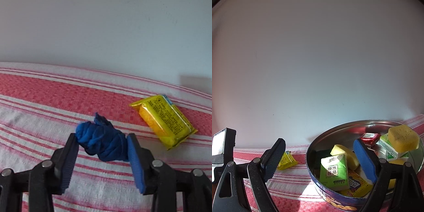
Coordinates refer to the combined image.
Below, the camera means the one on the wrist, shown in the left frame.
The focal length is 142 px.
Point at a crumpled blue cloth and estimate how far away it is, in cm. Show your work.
Location: (106, 148)
Edges: (92, 155), (115, 128)
Size in the image = sqrt((115 - 92)**2 + (155 - 128)**2) = 35 px
Real size ~ 2.9 cm
Distance from the camera = focal length * real size / size in the image = 142 * 2.9 / 35 = 11.8 cm
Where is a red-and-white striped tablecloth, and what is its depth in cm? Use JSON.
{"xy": [3, 110], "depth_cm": 16.8}
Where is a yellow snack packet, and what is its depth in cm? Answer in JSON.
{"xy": [165, 120], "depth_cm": 15.7}
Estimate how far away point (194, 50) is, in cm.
19.7
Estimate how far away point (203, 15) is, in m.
0.148
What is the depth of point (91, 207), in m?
0.104
